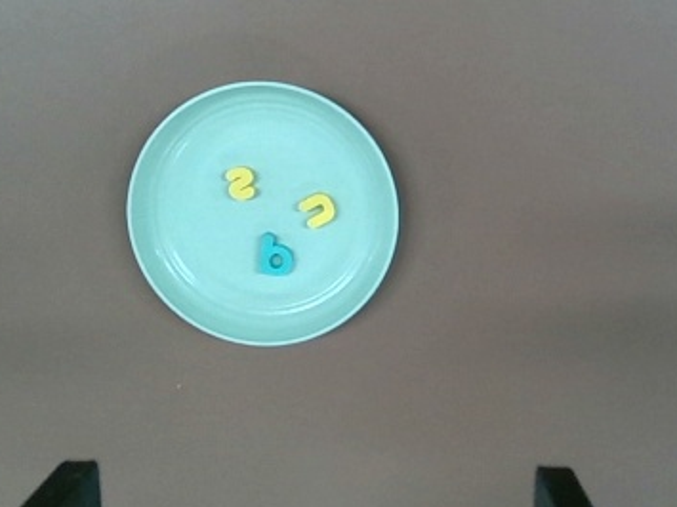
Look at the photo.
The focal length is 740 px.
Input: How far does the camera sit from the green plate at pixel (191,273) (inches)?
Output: Looks like 22.6 in.
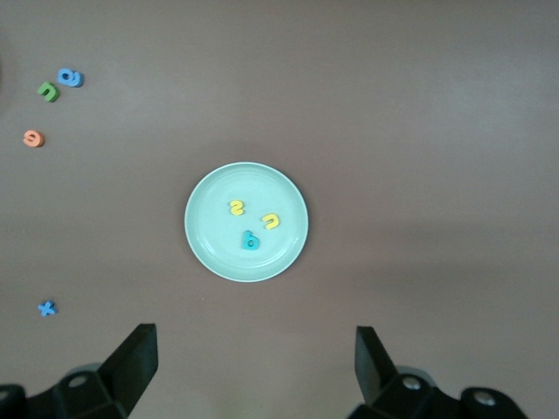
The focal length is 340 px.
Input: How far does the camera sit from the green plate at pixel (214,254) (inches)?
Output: Looks like 22.4 in.
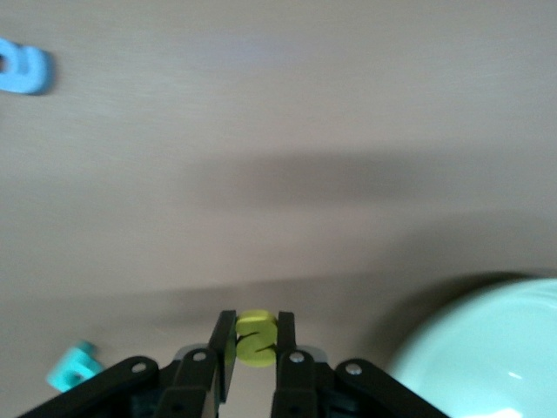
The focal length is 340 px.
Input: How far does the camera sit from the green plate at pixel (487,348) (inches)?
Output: Looks like 8.4 in.
